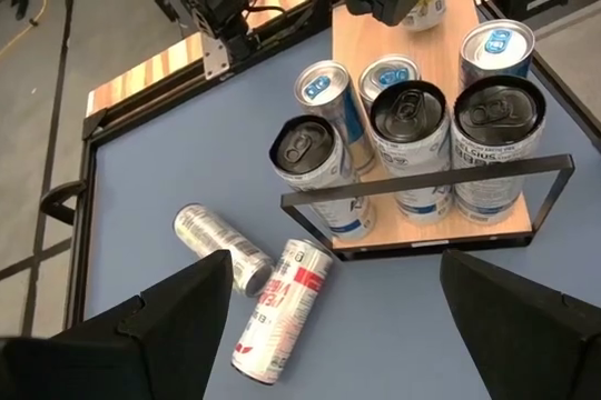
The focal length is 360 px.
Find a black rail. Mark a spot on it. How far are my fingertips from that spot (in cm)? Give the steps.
Where the fingertips would meet: at (337, 264), depth ≈ 11.0 cm
Black rail: at (424, 177), depth ≈ 25.4 cm
Ahead = object depth − fingertip depth = 25.4 − 11.0 = 14.4 cm
Right of the fingertips ≈ 7.5 cm
Down from the fingertips ≈ -3.7 cm
Distance = √(ahead² + right² + down²) = √(14.4² + 7.5² + (-3.7)²) = 16.7 cm
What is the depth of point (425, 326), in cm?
37.9
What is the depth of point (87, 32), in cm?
294.2
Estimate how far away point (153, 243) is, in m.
0.567
